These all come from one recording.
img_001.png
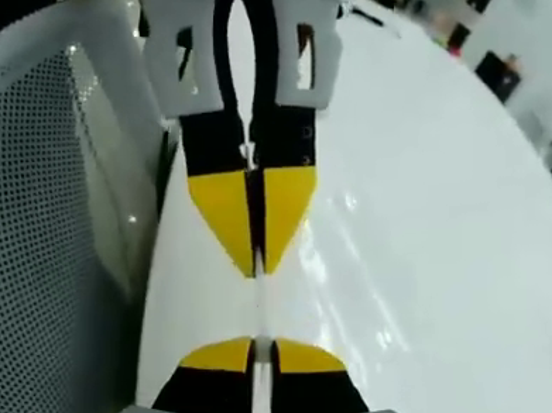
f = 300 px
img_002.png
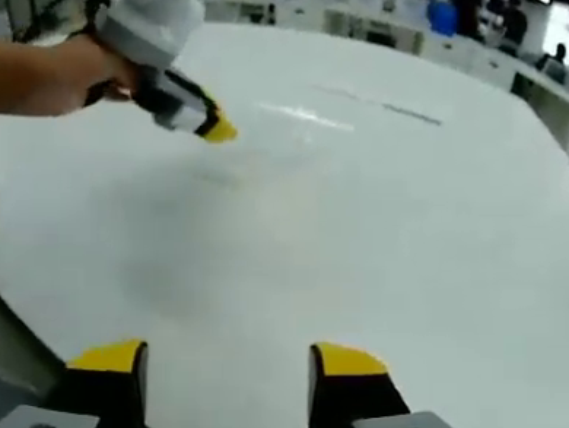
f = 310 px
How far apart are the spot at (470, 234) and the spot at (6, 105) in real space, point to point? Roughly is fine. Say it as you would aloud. four hundred forty-four millimetres
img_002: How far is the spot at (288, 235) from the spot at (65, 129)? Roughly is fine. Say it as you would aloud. four hundred four millimetres
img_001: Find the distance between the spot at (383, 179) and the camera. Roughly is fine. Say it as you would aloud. three hundred forty-six millimetres
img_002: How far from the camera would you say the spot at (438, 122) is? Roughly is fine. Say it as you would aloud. five hundred twenty-four millimetres
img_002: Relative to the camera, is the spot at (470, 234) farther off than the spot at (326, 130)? no
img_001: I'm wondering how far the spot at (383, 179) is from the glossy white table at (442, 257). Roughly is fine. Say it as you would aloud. one hundred eighteen millimetres
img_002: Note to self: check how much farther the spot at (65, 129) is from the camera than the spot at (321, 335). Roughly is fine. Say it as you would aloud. one hundred seventy-seven millimetres
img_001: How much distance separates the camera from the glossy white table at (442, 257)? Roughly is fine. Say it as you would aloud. three hundred four millimetres
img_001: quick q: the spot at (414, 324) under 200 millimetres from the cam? no
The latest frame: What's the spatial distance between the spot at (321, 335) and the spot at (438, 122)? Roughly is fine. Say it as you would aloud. four hundred eighty-four millimetres
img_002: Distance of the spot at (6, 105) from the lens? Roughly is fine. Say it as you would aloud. one hundred twenty-eight millimetres
